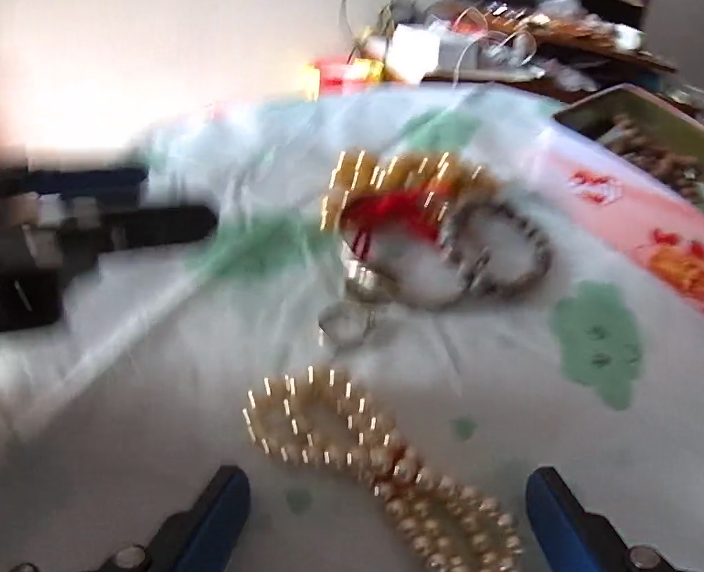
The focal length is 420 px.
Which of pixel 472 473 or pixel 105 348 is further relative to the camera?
pixel 105 348

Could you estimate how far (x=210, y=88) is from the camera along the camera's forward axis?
4.301 feet

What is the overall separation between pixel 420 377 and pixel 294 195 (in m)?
0.123

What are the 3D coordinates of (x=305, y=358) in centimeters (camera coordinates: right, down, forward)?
(-1.6, 2.5, 14.7)

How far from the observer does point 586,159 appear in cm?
18.4

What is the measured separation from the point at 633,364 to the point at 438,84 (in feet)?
3.477

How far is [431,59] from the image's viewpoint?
38.61 inches

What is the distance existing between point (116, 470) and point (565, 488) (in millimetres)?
138

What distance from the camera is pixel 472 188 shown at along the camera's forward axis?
8.32 inches

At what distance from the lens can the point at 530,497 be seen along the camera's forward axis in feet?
0.326

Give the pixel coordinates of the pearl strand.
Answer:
(396, 483)

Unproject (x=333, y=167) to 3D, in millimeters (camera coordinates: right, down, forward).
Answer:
(-11, -69, 235)

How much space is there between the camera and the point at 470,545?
93mm

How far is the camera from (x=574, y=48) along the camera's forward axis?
120.2cm

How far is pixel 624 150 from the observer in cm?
21.0

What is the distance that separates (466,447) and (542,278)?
9.1cm

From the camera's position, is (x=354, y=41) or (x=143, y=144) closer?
(x=143, y=144)

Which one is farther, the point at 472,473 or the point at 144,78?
the point at 144,78
